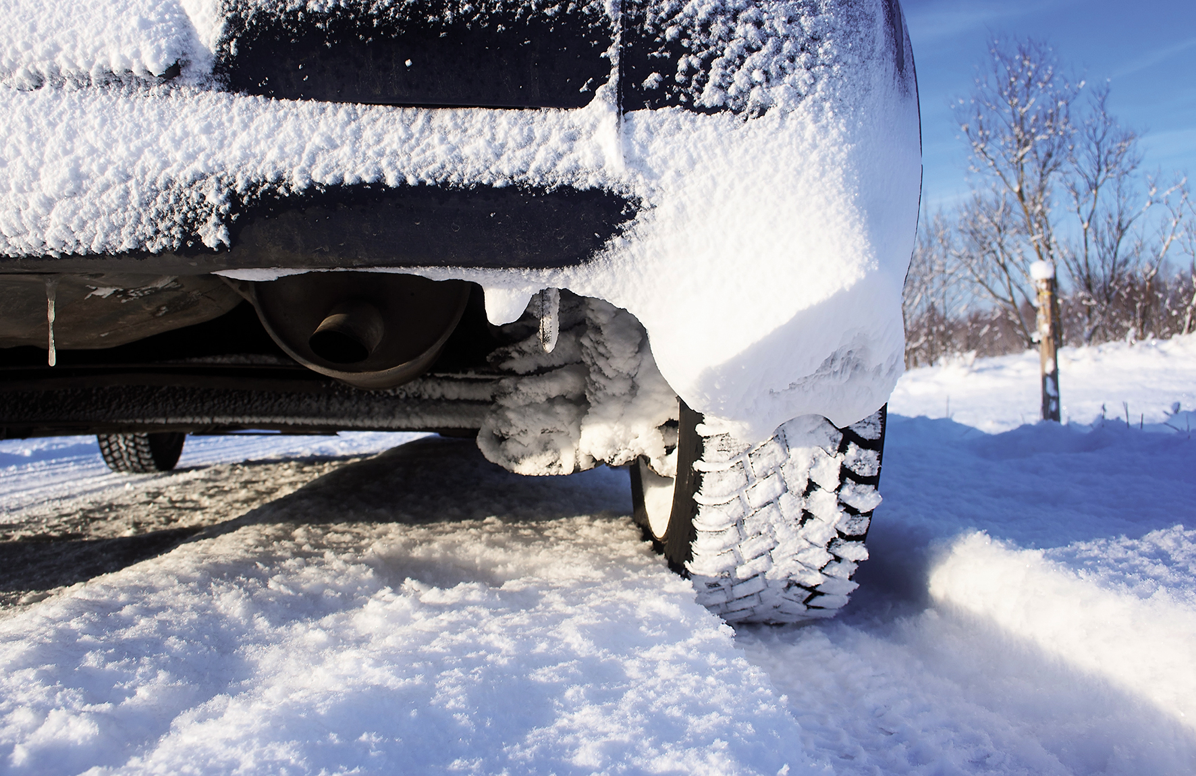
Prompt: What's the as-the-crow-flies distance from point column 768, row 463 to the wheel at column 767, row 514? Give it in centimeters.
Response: 6.4

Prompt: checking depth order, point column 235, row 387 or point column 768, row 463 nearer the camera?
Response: point column 768, row 463

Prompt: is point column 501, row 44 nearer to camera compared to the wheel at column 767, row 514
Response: yes

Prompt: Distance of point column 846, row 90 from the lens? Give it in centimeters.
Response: 73.4

